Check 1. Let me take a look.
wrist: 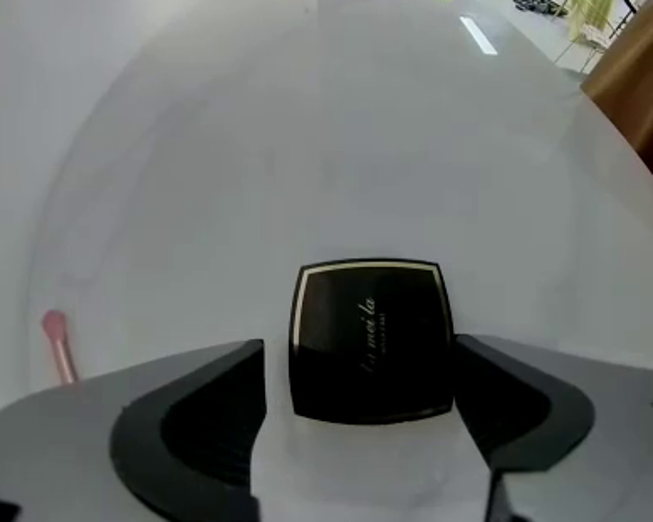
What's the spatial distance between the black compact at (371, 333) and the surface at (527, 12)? 3079mm
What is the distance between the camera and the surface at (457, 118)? 144mm
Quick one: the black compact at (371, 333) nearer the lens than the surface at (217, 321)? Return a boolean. true
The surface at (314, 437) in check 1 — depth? 116mm
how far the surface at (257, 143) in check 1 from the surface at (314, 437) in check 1 182mm
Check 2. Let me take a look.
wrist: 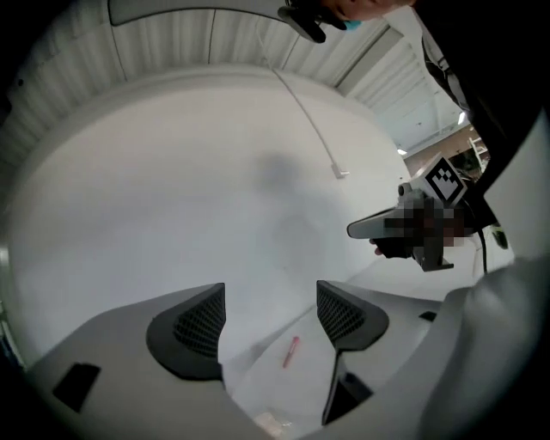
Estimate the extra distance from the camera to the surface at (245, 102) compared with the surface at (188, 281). 221mm
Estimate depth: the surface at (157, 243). 353mm
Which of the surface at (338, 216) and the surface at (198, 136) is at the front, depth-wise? the surface at (198, 136)
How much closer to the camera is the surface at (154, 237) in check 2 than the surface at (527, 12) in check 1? 817mm
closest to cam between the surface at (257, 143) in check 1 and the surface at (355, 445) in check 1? the surface at (355, 445) in check 1
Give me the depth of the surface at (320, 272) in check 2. 533mm
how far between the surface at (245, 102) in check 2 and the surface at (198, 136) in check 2 368mm
